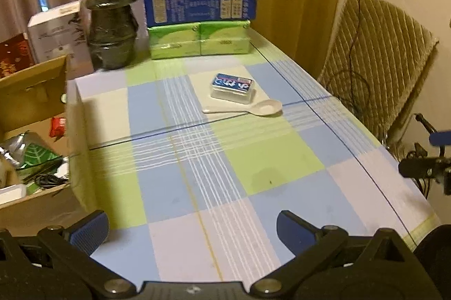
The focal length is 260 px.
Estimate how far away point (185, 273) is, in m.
0.284
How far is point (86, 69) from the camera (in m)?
0.609
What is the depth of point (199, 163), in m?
0.409
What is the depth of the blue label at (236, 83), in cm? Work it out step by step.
Physical span ≈ 7.7 cm
Edge pixels: (214, 78), (250, 87)
Span in pixels = √((250 − 214)² + (87 − 78)²) = 37 px
Depth = focal length × physical span / span in pixels = 260 × 7.7 / 37 = 54.1 cm
